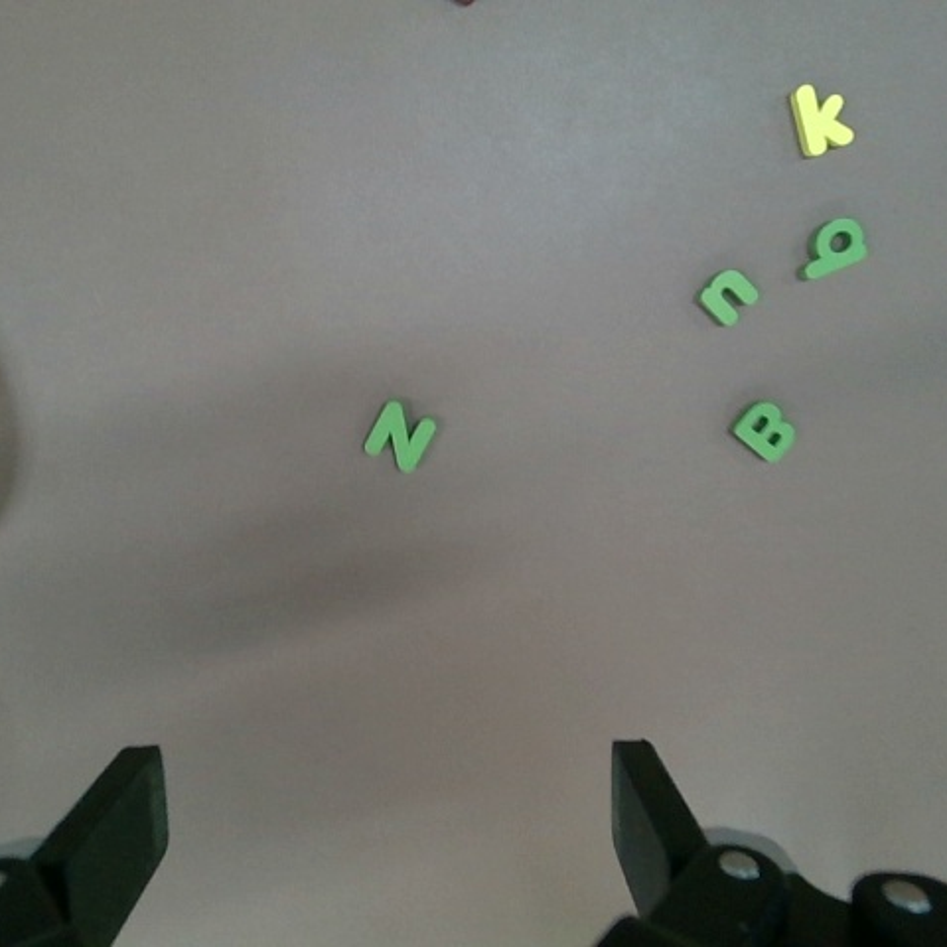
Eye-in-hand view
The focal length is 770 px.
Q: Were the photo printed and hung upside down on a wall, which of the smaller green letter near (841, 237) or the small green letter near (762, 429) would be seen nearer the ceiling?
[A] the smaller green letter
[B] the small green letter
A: B
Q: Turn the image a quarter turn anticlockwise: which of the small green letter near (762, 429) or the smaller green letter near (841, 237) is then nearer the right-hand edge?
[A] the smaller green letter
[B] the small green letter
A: B
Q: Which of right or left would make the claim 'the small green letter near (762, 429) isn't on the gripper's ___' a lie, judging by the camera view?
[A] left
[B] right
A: B
